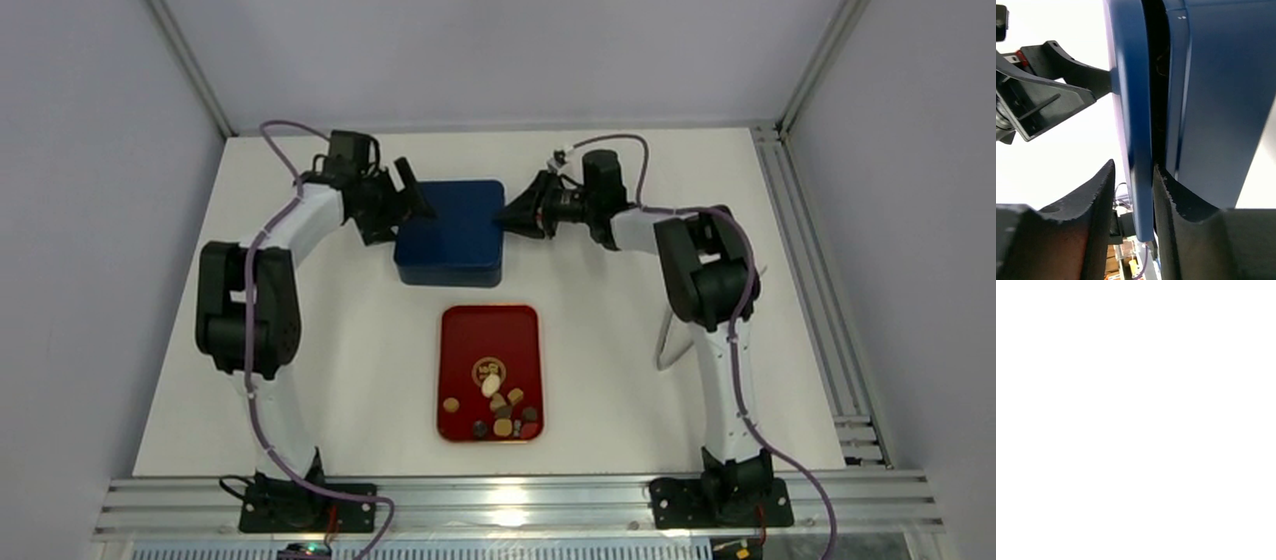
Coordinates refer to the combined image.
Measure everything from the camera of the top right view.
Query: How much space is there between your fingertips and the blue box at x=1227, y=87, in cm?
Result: It's 7.1 cm.
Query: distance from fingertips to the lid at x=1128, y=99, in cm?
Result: Looks like 5.4 cm.
